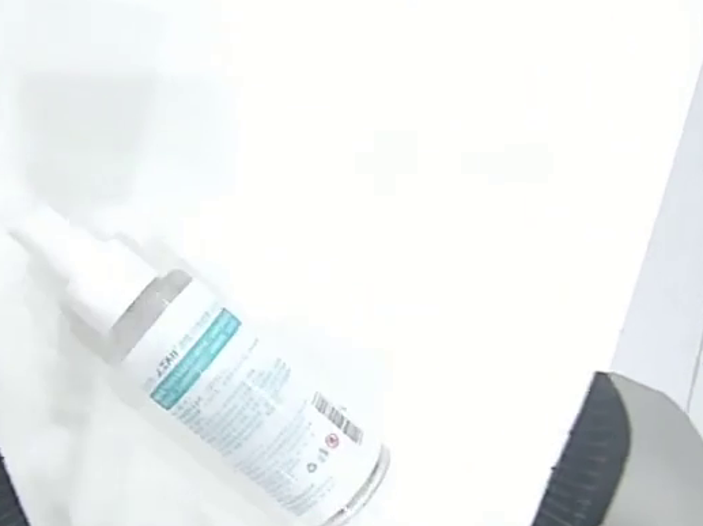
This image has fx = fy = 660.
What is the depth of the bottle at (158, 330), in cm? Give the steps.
Real size ≈ 14.0 cm
Edge pixels: (25, 220), (365, 502)
Apparent size = √((365 − 25)² + (502 − 220)²) = 442 px
Depth = focal length × real size / apparent size = 660 × 14.0 / 442 = 20.9 cm
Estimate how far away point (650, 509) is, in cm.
8.6
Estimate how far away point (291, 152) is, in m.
0.235
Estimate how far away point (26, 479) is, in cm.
24.2
